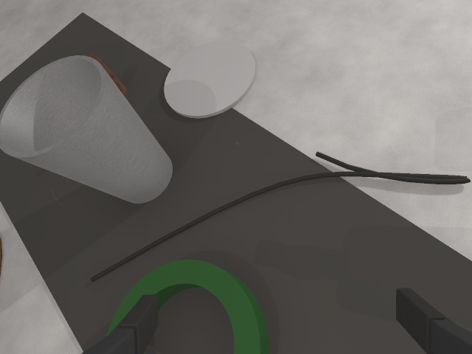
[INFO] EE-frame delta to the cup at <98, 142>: Left 108 mm, then up 77 mm, then forward 62 mm
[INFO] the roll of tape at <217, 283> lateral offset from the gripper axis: Left 34 mm
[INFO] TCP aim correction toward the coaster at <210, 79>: Left 53 mm, then up 148 mm
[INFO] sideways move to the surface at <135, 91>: Left 143 mm
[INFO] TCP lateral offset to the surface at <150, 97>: Left 123 mm
